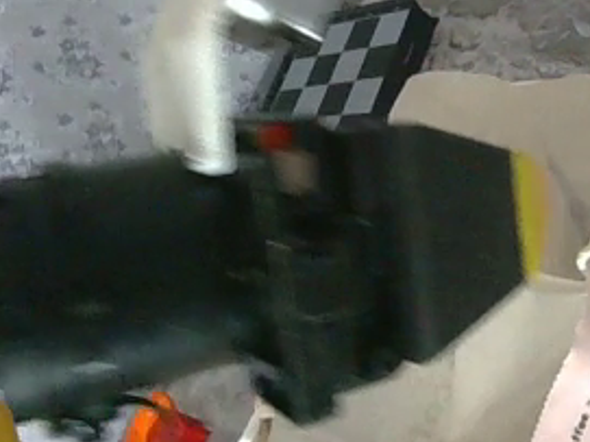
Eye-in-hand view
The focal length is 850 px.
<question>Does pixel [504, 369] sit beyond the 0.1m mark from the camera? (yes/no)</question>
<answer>Yes</answer>
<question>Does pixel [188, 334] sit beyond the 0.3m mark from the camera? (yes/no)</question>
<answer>No</answer>
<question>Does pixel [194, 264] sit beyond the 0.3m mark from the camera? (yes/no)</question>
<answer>No</answer>
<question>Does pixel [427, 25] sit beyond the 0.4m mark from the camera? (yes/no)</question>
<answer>Yes</answer>
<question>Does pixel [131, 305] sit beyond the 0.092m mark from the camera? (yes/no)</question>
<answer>Yes</answer>
